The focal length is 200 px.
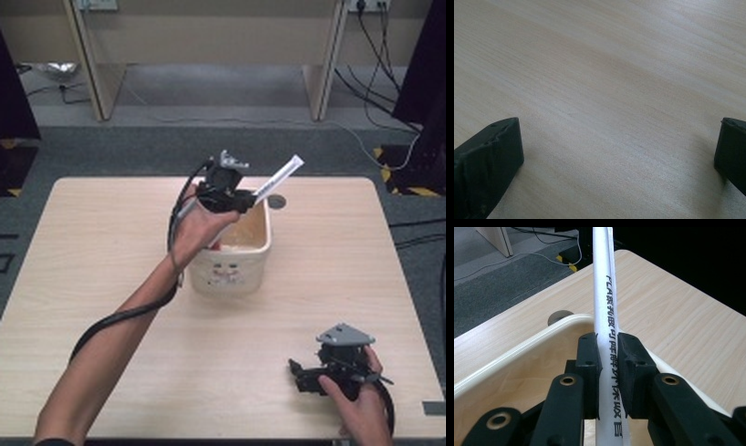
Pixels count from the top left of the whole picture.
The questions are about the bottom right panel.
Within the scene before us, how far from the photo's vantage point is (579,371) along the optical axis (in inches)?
3.06

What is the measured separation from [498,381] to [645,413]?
3.70 inches

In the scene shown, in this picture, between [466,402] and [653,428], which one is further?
[466,402]

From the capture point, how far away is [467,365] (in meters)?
0.273

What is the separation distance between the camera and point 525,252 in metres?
1.494

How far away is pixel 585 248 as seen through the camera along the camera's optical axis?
1.387m

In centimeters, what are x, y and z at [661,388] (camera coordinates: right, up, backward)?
(2.1, -1.8, -6.8)

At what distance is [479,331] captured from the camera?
0.306 metres

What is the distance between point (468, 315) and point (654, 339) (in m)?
1.178

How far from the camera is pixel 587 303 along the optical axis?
0.356 metres

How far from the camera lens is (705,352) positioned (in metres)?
0.312

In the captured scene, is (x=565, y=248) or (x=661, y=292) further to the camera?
(x=565, y=248)

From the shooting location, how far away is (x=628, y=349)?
90mm

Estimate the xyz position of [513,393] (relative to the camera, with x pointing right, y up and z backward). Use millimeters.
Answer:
(-63, -42, -143)

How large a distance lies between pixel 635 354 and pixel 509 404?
0.366ft

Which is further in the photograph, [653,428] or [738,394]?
[738,394]
